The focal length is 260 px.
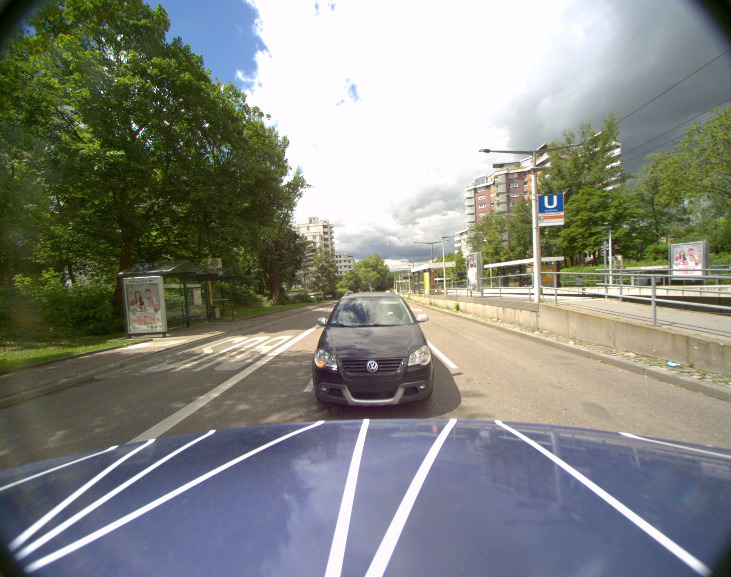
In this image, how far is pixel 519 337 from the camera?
24.5ft

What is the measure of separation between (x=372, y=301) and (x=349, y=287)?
63829mm

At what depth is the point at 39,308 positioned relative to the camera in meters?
11.2

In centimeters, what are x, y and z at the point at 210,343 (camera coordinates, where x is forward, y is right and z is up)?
(868, -529, -177)

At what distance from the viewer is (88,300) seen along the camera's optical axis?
39.6 ft

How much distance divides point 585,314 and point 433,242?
4058 centimetres

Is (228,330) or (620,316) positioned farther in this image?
(228,330)

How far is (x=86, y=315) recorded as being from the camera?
1090 centimetres

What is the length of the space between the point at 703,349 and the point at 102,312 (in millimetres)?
17839

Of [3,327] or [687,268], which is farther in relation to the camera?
[687,268]

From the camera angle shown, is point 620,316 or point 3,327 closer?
point 620,316

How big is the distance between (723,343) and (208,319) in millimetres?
16957

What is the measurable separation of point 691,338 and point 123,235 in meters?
19.1

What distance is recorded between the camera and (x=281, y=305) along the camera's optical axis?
28033mm

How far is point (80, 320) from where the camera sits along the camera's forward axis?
11082 mm

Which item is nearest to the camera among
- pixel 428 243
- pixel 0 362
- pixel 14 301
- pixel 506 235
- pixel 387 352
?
pixel 387 352

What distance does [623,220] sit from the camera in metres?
34.5

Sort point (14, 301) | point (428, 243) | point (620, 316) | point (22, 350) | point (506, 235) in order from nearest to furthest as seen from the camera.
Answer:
point (620, 316) < point (22, 350) < point (14, 301) < point (428, 243) < point (506, 235)

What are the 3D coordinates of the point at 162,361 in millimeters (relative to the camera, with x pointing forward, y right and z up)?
(6733, -5352, -1827)

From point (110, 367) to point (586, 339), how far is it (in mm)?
10920

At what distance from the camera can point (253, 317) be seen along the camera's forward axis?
53.0ft

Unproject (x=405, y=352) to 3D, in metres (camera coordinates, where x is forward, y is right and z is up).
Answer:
(3.24, 0.49, -0.77)

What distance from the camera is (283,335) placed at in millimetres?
9999
